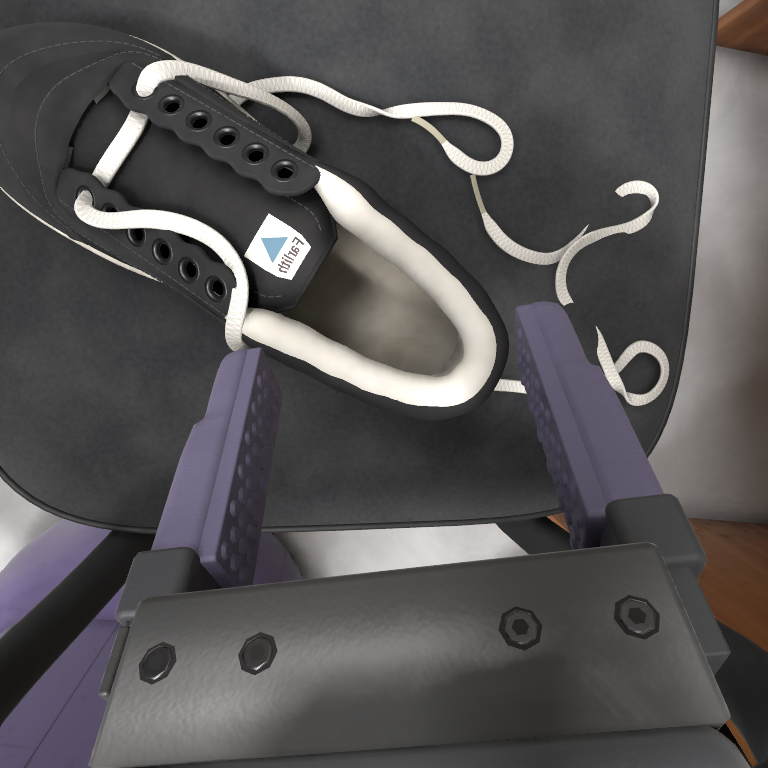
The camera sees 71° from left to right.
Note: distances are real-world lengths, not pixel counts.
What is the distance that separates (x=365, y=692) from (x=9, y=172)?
0.860 ft

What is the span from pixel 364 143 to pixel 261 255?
0.124m

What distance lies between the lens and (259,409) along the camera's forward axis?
4.70 inches

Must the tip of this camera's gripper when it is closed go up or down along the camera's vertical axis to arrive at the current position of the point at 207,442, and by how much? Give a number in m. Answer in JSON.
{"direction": "down", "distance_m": 0.019}

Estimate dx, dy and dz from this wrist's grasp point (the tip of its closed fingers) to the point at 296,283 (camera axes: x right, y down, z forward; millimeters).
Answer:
(-36, -32, 81)

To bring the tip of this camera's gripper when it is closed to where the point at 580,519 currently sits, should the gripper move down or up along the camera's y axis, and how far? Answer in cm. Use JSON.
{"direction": "down", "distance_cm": 2.9}

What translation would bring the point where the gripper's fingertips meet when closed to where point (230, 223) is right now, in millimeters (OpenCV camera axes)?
(-63, -56, 83)

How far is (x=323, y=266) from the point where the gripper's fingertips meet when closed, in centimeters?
16.5

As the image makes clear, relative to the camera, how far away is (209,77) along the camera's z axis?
23.2 centimetres

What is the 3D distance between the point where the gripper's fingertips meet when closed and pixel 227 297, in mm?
106

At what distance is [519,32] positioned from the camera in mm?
291

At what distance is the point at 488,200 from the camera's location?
304 millimetres

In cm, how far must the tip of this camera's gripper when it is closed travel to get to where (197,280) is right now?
11.8

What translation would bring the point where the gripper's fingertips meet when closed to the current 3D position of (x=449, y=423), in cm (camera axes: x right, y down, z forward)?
(3.7, 3.1, 19.1)

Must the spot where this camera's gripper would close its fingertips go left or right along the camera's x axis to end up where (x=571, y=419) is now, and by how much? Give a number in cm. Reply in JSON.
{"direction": "right", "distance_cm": 3.2}

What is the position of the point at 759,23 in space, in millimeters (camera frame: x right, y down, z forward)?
(486, -467, 694)

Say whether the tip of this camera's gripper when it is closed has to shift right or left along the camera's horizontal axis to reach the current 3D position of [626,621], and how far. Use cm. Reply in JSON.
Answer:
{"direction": "right", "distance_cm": 2.5}

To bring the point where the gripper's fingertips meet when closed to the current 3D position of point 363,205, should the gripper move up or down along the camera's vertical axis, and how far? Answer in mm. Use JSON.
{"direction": "up", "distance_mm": 62}

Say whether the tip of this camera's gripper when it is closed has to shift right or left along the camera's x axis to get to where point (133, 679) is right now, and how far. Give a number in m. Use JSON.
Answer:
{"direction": "left", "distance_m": 0.032}

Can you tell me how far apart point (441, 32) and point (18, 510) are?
807mm
